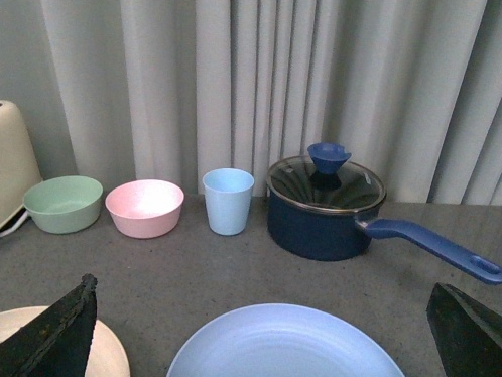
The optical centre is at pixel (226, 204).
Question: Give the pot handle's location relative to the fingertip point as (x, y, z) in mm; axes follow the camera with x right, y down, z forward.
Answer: (251, 43, 302)

